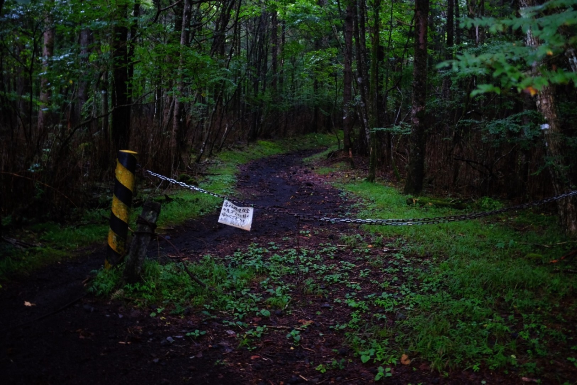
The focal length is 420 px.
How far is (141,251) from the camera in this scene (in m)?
4.31

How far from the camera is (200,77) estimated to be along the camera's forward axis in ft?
30.5

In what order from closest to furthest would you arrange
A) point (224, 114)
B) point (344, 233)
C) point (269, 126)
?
point (344, 233)
point (224, 114)
point (269, 126)

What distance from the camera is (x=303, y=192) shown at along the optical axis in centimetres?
1137

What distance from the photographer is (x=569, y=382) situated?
10.8 feet

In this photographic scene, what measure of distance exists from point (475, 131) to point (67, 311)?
33.7 feet

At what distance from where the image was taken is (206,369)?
3398mm

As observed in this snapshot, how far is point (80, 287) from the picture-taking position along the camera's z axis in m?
4.43

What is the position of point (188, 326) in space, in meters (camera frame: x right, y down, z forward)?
(-0.96, 1.27, 3.99)

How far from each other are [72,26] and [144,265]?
5153 millimetres

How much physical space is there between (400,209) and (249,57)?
16260 millimetres

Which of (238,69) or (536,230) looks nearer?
(536,230)

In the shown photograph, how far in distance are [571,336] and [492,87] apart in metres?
2.94

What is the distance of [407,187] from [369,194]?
3.23ft

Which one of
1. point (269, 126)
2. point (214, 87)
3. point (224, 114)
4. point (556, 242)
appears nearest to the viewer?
point (556, 242)

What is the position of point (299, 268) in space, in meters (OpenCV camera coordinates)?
(0.14, 1.01, 5.52)

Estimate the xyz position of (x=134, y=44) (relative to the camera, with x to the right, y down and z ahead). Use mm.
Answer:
(-2744, -2643, 7465)

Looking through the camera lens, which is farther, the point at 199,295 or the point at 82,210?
the point at 82,210

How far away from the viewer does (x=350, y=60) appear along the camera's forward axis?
15023 mm

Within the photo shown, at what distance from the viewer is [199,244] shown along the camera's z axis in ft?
20.8

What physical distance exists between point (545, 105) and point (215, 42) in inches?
472

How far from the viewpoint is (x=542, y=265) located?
534 cm

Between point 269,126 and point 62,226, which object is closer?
point 62,226
